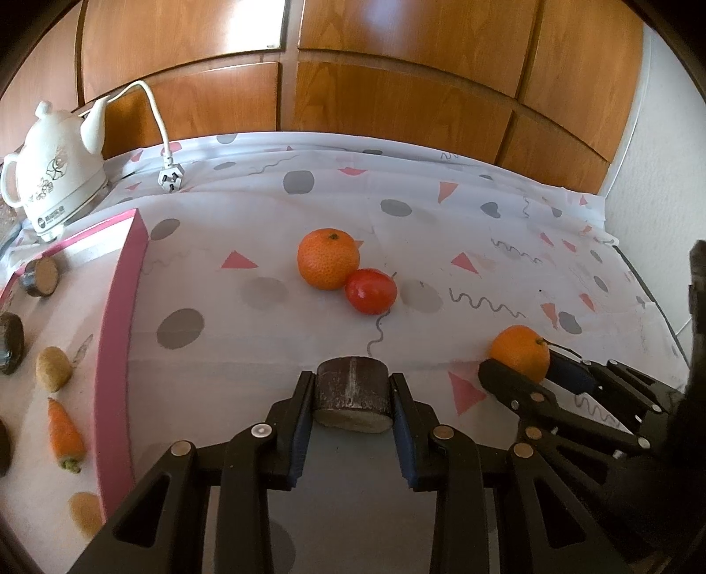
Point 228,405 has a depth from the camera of 11.1 cm.
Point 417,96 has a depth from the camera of 31.2 cm.
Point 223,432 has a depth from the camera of 10.2 cm.
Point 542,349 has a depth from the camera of 12.6 cm.
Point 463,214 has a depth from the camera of 27.6 cm.
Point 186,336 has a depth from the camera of 13.0 cm.
